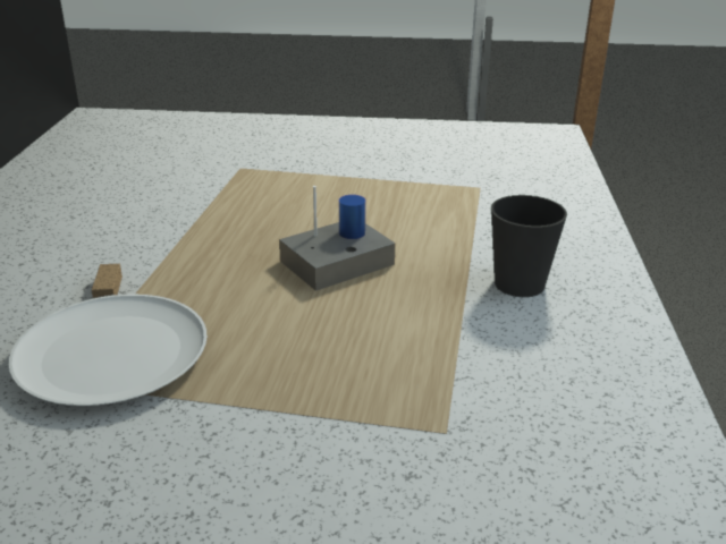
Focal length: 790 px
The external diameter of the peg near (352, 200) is 35 mm.
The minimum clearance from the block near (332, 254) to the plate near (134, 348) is 151 mm.
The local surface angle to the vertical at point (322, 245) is 90°.
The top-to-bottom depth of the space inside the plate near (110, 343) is 12 mm.
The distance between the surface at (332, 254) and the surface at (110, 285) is 270 mm.
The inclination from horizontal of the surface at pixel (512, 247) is 82°.
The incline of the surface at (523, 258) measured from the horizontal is 82°.
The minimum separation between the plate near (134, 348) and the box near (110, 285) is 8 mm.
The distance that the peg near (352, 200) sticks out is 48 mm.
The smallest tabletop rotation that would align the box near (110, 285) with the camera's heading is 8°.
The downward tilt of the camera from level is 30°.
